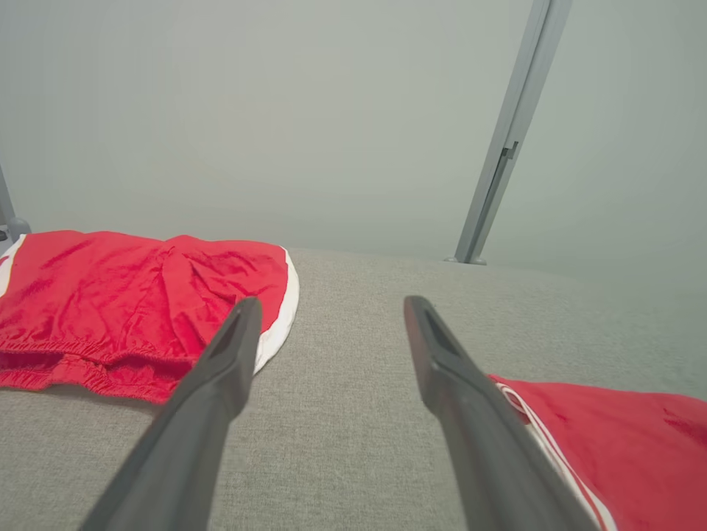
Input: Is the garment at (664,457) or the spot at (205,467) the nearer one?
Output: The spot at (205,467)
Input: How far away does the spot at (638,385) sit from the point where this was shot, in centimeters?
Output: 31.5 cm
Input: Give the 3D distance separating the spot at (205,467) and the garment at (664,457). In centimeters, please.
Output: 29.5 cm
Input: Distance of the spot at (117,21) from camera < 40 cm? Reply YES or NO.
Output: NO
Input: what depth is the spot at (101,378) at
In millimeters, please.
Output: 229 mm
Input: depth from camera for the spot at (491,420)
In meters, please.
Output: 0.066 m
